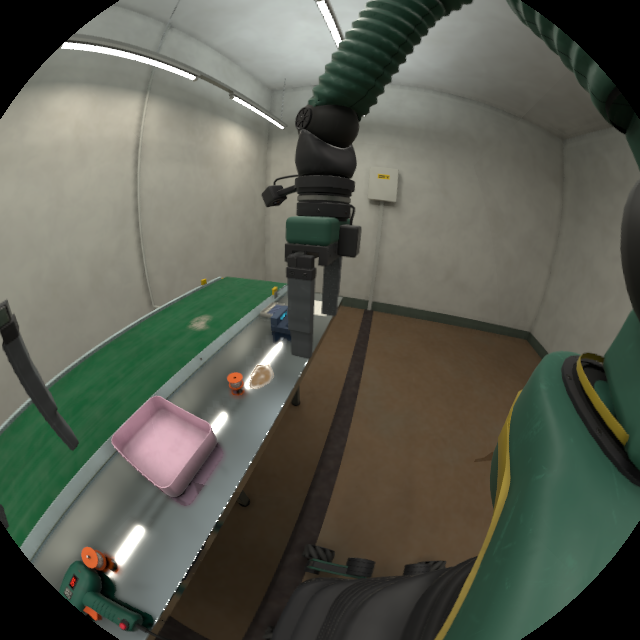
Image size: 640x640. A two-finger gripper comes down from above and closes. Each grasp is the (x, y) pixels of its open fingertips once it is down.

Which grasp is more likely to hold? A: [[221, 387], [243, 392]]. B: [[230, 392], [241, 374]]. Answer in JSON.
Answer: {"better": "B", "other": "slips"}

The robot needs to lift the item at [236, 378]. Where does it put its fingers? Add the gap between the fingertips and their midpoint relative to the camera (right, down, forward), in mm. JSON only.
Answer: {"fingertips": [[224, 385], [247, 380]], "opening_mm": 55, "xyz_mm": [-192, 145, 483]}

